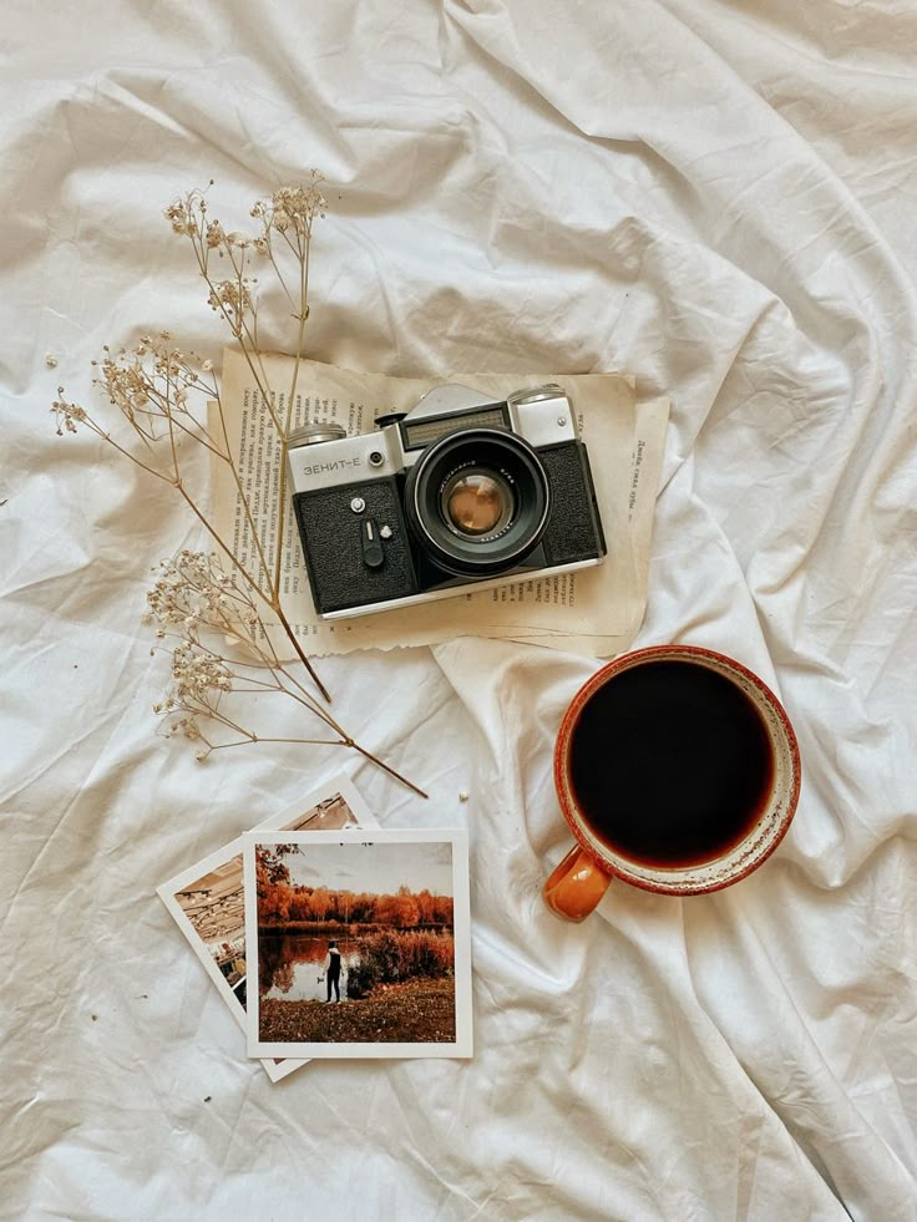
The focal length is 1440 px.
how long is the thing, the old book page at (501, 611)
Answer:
about 203 mm
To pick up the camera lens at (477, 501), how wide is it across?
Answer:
about 64 mm
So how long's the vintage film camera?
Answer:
about 132 mm
